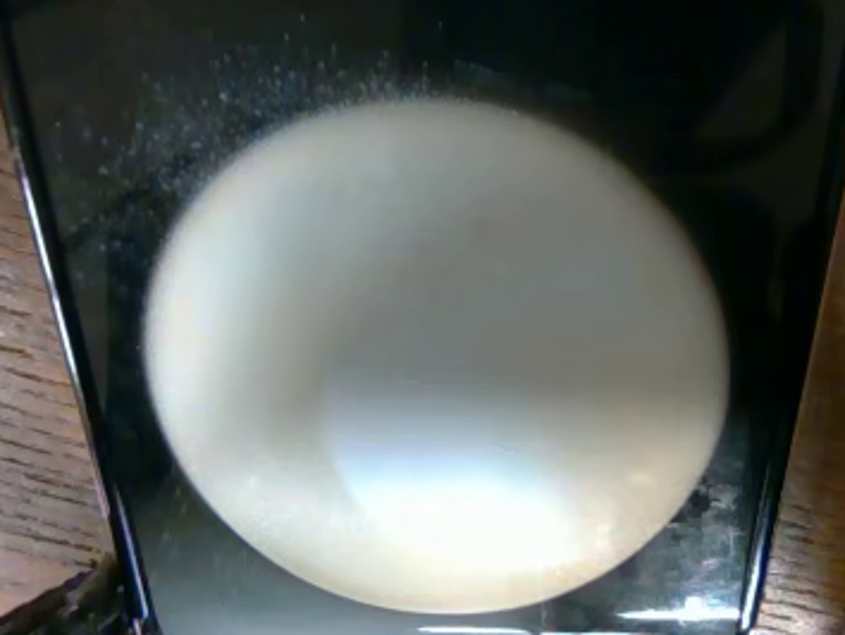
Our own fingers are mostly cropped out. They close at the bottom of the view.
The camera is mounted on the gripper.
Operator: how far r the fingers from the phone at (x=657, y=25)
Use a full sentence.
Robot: From the fingertips, the distance to the phone at (x=657, y=25) comes to 6.8 centimetres.
